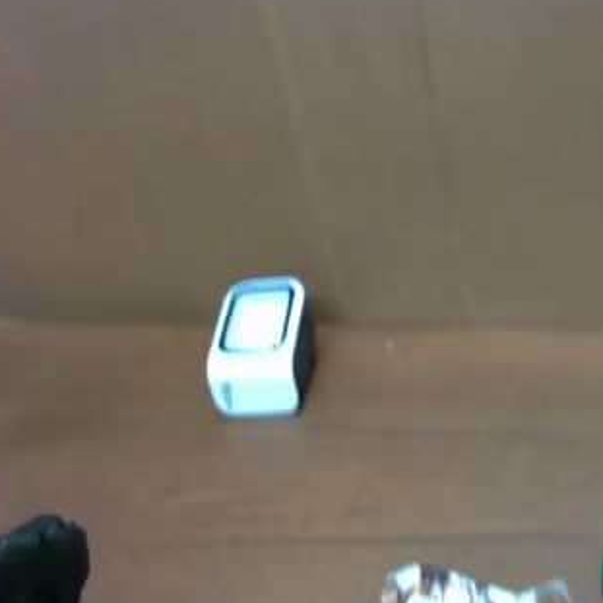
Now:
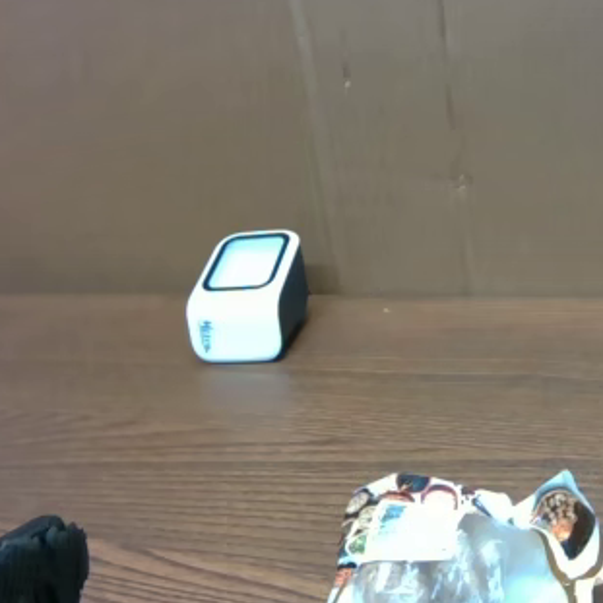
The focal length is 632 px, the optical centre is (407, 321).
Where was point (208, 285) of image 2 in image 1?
[224, 346]
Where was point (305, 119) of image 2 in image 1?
[299, 171]
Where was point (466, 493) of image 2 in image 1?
[479, 590]
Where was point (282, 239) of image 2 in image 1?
[287, 292]
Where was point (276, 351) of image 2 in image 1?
[294, 408]
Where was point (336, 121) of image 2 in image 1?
[330, 173]
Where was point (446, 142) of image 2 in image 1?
[438, 194]
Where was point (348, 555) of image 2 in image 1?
out of view
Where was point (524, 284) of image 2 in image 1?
[517, 316]
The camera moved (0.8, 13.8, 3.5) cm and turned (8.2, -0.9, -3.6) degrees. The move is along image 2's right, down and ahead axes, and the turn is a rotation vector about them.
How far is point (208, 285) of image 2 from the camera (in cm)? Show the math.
In image 1: (224, 346)
Lens distortion: small
Without the rotation = (224, 346) rotated by (-8.2, 0.9, 3.6) degrees = (228, 426)
Shift in y = 426 - 285 = 141 px
Pixels from centre = 426 - 321 = 105 px
Depth = (focal length * move down - pixels from centre * move ahead) / shift = (632 * 13.8 - 105 * 3.5) / 141 = (8721.6 - 367.5) / 141 = 8354.1 / 141 = 59.2 cm
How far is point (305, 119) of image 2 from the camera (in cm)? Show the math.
In image 1: (299, 171)
Lens distortion: small
Without the rotation = (299, 171) rotated by (-8.2, 0.9, 3.6) degrees = (318, 258)
Shift in y = 258 - 119 = 139 px
Pixels from centre = 258 - 321 = -63 px
Depth = (focal length * move down - pixels from centre * move ahead) / shift = (632 * 13.8 - (-63) * 3.5) / 139 = (8721.6 - (-220.5)) / 139 = 8942.1 / 139 = 64.3 cm
